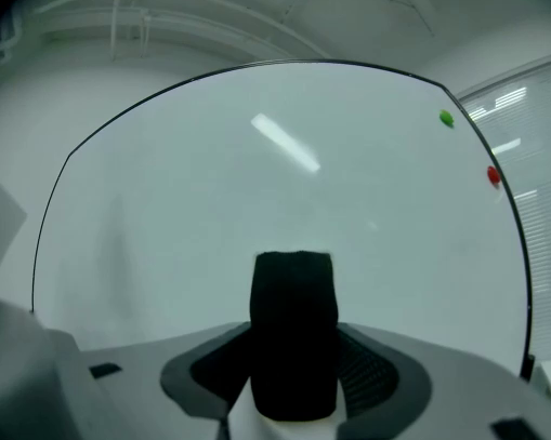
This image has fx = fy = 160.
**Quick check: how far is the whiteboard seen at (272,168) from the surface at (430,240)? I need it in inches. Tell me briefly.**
Around 6.5 inches.

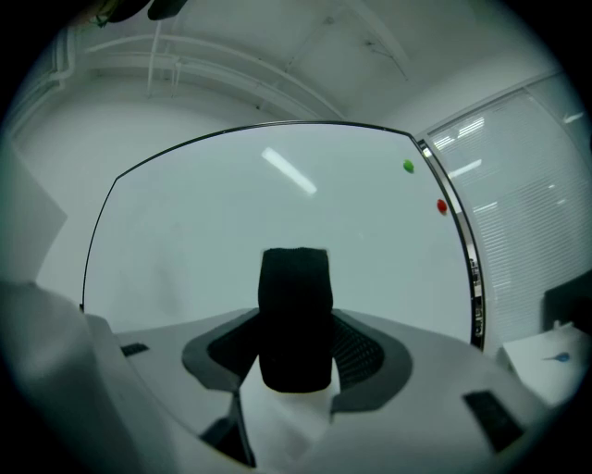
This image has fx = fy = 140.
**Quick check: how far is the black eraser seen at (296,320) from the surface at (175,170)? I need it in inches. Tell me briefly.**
Around 16.9 inches.

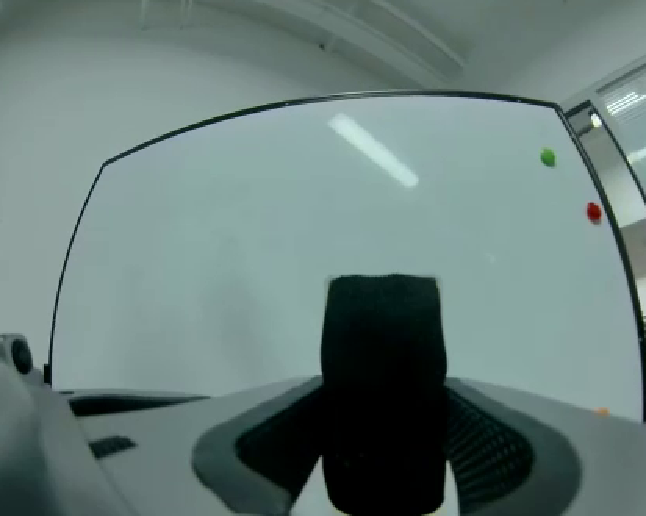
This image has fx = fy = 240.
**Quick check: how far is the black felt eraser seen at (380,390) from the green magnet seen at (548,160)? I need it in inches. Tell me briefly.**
Around 16.7 inches.

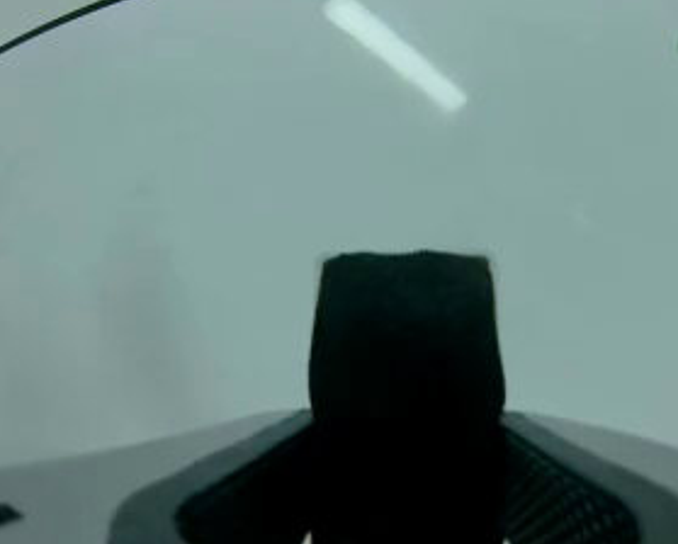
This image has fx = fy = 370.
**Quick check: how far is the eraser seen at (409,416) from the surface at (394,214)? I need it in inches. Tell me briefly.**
Around 6.4 inches.

